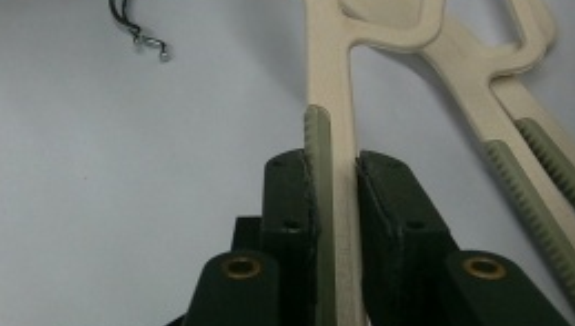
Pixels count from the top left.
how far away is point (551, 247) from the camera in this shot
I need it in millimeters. 126mm from the camera.
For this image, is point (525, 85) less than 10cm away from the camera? No
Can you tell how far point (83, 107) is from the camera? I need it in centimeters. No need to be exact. About 18cm from the camera.
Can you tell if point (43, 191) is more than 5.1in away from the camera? Yes
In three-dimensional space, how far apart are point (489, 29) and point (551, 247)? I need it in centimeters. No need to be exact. Just about 8cm.
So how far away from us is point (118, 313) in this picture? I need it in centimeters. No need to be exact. I'd say 15cm.
